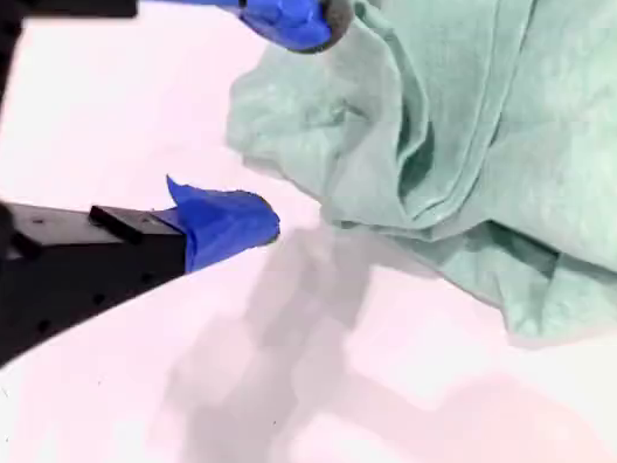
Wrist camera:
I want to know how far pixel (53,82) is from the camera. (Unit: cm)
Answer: I'd say 32.5 centimeters.
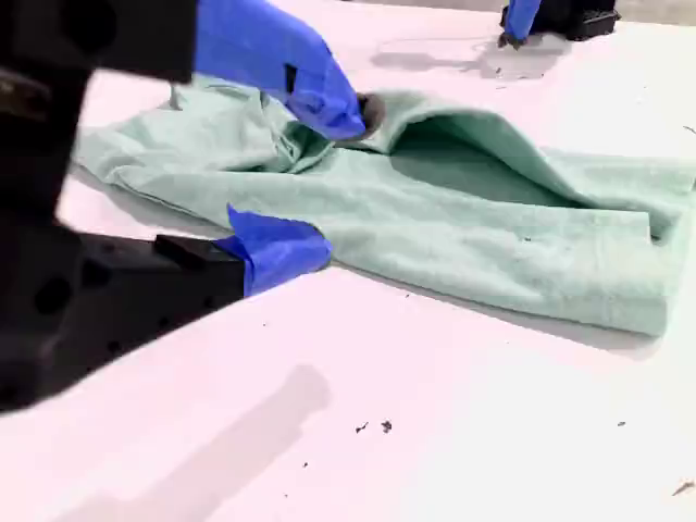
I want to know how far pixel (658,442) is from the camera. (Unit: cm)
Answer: I'd say 13.1 centimeters.
